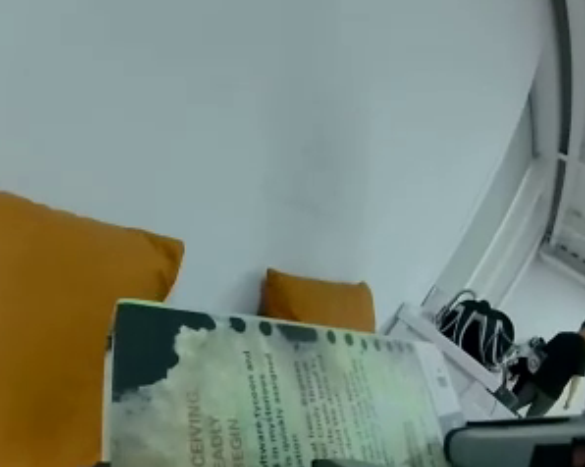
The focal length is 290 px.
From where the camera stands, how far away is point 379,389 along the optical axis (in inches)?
5.06

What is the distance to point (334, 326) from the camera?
2.279 feet

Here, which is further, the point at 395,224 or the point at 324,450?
the point at 395,224

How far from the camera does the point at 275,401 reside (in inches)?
3.78

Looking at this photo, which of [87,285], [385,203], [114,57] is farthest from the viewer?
[385,203]

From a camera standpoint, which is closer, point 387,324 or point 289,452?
point 289,452

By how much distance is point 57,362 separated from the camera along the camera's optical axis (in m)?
0.215

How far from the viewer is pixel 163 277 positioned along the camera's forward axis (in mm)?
364

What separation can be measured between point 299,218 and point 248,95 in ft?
0.910

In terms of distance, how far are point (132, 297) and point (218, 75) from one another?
0.356 metres

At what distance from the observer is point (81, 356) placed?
0.237 meters

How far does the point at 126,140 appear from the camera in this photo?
1.264 feet

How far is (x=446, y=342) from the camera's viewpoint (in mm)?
1148

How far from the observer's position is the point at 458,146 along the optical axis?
106.2 centimetres

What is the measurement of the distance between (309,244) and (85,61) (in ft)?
1.842

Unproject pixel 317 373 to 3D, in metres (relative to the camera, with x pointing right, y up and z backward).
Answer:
(0.012, -0.056, -0.114)

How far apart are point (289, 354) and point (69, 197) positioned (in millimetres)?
401

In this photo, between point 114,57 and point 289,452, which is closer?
point 289,452

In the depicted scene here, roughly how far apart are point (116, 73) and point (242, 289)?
463 mm

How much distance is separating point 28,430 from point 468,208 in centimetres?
163.0

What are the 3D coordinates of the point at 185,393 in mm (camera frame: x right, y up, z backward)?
(-33, -50, -80)

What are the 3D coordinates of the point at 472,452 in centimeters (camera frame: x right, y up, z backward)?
(11.8, -12.1, -14.2)

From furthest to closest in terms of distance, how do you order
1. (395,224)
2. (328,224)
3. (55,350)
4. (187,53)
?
(395,224) > (328,224) > (187,53) > (55,350)
